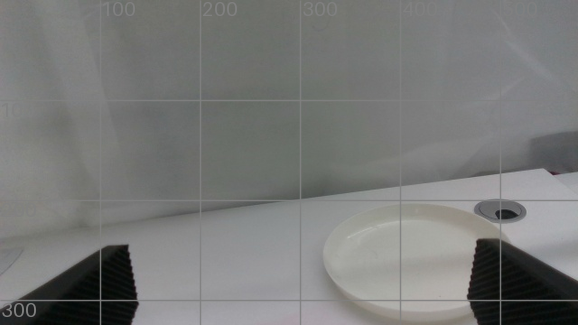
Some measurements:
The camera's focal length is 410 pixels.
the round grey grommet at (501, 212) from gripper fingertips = 0.448m
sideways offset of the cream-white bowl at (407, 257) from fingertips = 0.117m right
